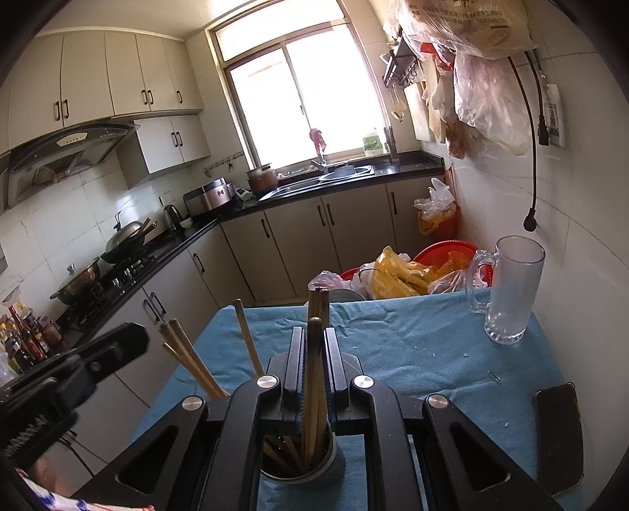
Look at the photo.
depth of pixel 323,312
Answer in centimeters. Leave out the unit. 16.7
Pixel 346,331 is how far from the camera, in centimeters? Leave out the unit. 42.3
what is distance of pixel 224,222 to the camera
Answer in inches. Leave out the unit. 60.6
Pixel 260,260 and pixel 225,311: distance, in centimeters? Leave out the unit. 107.3
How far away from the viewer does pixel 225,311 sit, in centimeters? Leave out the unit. 59.0
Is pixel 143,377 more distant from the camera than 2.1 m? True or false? false
